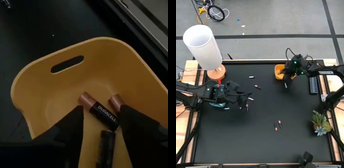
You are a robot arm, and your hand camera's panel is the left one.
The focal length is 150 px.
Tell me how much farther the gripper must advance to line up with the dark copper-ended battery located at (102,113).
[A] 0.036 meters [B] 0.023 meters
[A]

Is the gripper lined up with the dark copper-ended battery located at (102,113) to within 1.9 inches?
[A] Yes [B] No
[A]

